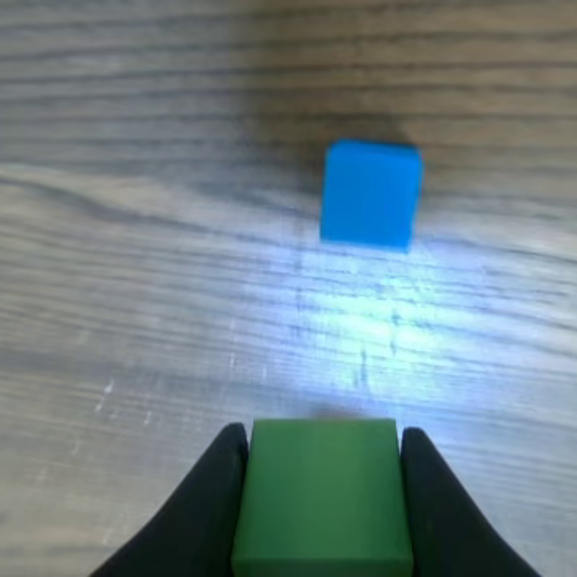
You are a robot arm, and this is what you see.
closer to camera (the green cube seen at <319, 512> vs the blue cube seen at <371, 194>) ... green cube
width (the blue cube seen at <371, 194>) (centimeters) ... 2.7
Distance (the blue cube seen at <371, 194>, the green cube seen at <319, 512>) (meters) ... 0.095
